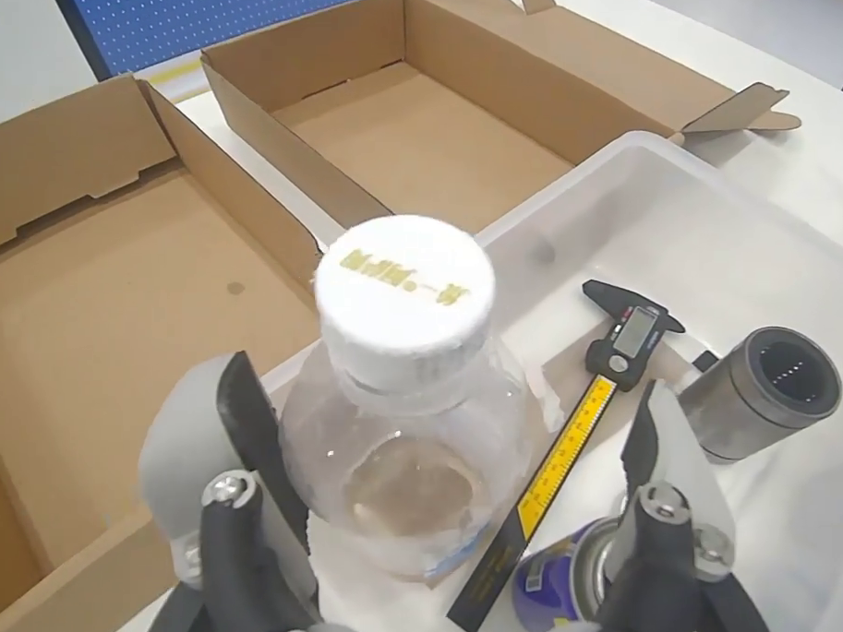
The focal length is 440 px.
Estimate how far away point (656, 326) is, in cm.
28.4
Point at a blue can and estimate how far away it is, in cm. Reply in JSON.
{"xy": [550, 593], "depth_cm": 16.1}
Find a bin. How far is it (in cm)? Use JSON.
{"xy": [795, 229], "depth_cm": 22.6}
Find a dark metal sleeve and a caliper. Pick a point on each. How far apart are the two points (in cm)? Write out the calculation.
Dark metal sleeve: pixel (763, 403), depth ≈ 20.3 cm
Caliper: pixel (564, 455), depth ≈ 24.4 cm
Difference across the image ≈ 9.0 cm
Depth difference = 24.4 − 20.3 = 4.1 cm
Distance = √(difference across the image² + depth difference²) = √(9.0² + 4.1²) = 9.9 cm
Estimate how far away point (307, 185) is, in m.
0.338
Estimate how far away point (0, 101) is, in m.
1.554
